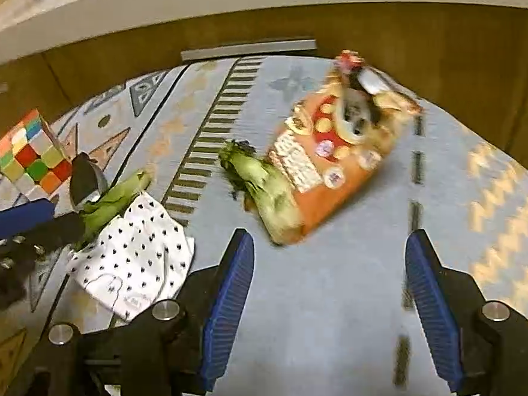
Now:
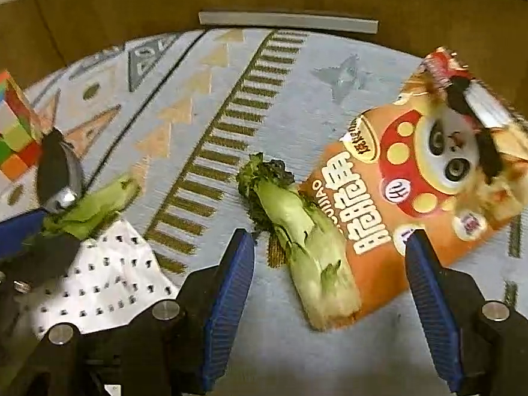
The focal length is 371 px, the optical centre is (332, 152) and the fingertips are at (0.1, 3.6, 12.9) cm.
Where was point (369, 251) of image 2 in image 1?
[309, 190]
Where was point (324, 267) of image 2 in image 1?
[276, 197]
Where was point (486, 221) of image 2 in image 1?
[378, 153]
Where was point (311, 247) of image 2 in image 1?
[267, 187]
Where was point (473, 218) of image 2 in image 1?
[371, 154]
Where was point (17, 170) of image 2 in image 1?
[53, 184]
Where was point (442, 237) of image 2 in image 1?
[352, 170]
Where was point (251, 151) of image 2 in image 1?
[227, 141]
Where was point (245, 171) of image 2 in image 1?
[224, 151]
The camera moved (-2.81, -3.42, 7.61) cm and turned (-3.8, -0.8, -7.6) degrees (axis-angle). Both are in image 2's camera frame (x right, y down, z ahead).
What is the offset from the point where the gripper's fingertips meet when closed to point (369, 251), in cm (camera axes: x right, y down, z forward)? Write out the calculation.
Match in image 1: (309, 190)
Lens distortion: small
Without the rotation = (309, 190) rotated by (3.8, 0.8, 7.6) degrees = (311, 162)
Disparity in y = 162 - 251 = -89 px
Pixels from centre = 162 - 152 = 10 px
Depth = (focal length * move down - pixels from centre * move ahead) / disparity = (371 * (-3.42) - 10 * 7.61) / (-89) = (-1268.82 - 76.1) / (-89) = -1344.92 / (-89) = 15.1 cm
Right of the camera: about 1.6 cm
Down from the camera: about 4.2 cm
Offset = (right, down, depth) - fingertips = (1.6, 4.2, 15.1) - (0.1, 3.6, 12.9) = (1.5, 0.6, 2.2) cm
If I closed now, would that point be between the fingertips? no
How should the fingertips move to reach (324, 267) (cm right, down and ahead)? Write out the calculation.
Match in image 1: (276, 197)
Lens distortion: small
Without the rotation = (276, 197) rotated by (3.8, 0.8, 7.6) degrees = (278, 165)
Disparity in y = 165 - 267 = -102 px
Pixels from centre = 165 - 152 = 13 px
Depth = (focal length * move down - pixels from centre * move ahead) / disparity = (371 * (-3.42) - 13 * 7.61) / (-102) = (-1268.82 - 98.93) / (-102) = -1367.75 / (-102) = 13.4 cm
Right of the camera = (x - centre x) * depth / focal length = (324 - 332) * 13.4 / 371 = -0.3 cm
Down from the camera = (y - centre y) * depth / focal length = (267 - 152) * 13.4 / 371 = 4.2 cm
Offset = (right, down, depth) - fingertips = (-0.3, 4.2, 13.4) - (0.1, 3.6, 12.9) = (-0.4, 0.6, 0.5) cm
If I closed now, would that point be between the fingertips? yes
